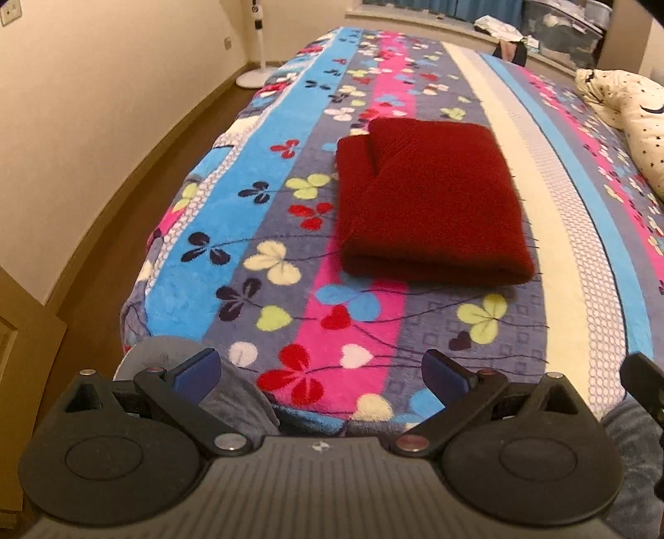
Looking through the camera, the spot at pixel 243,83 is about 71.5in away.
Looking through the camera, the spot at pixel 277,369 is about 13.0in away.
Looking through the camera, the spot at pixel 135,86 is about 40.4in away.
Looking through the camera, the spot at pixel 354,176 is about 16.8in away.
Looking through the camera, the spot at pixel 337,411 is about 12.1in away.
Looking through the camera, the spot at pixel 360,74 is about 31.4in away.
